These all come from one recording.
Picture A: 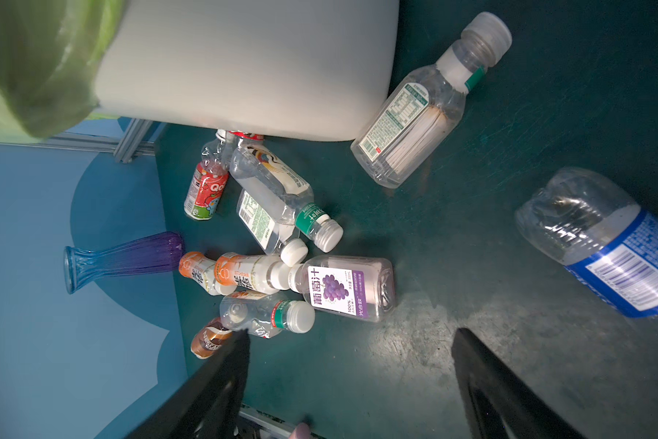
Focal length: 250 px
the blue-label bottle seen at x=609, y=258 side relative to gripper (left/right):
right
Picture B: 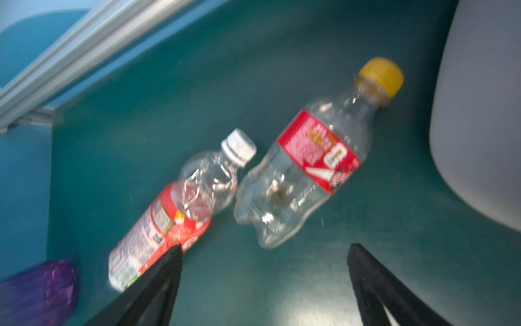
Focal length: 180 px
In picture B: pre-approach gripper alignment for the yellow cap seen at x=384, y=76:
3.3 inches to the right, 2.9 inches up
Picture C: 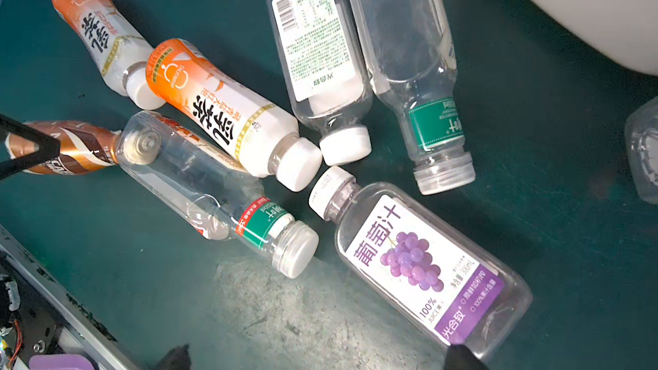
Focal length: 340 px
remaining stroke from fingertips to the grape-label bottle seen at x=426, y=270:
4.4 inches
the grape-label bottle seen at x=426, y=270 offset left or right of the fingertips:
3.2 inches to the right
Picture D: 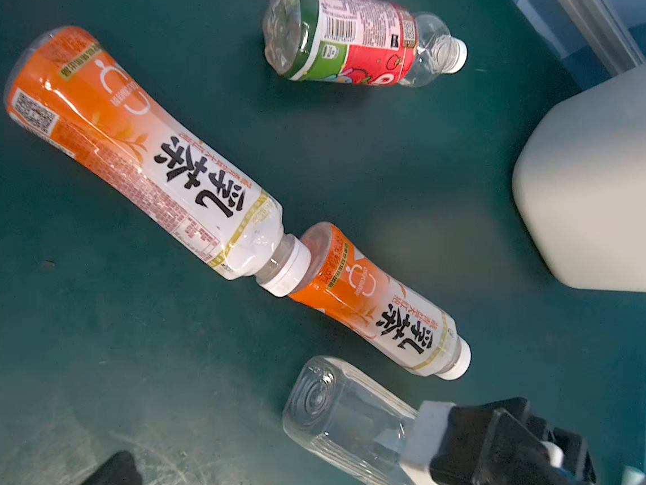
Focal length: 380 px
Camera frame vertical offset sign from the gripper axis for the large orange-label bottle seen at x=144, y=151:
up
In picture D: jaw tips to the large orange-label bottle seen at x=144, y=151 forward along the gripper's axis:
5.7 inches
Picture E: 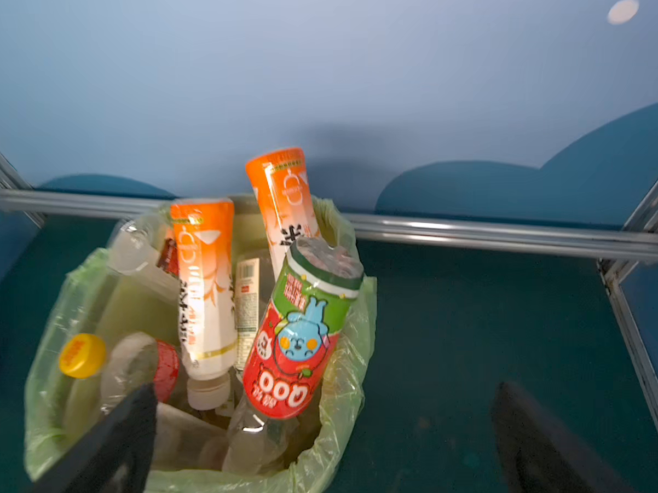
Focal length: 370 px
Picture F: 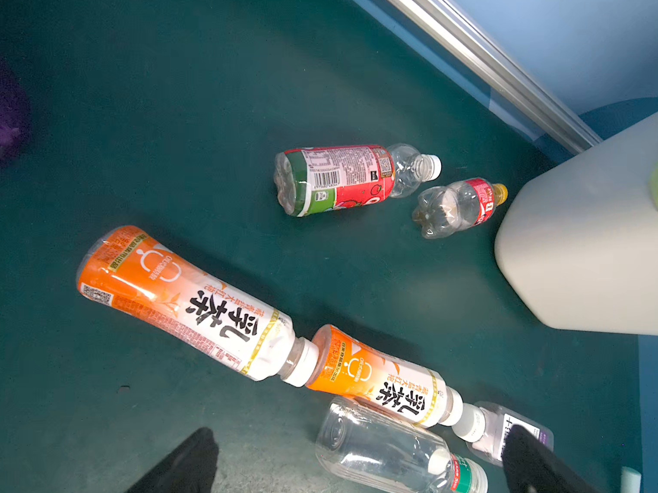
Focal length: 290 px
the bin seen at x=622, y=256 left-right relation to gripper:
right
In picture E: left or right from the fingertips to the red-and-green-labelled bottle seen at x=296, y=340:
left
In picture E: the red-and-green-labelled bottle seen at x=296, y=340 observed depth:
10.5 inches
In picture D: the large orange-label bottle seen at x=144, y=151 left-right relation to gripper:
left
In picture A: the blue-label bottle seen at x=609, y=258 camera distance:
6.0 inches
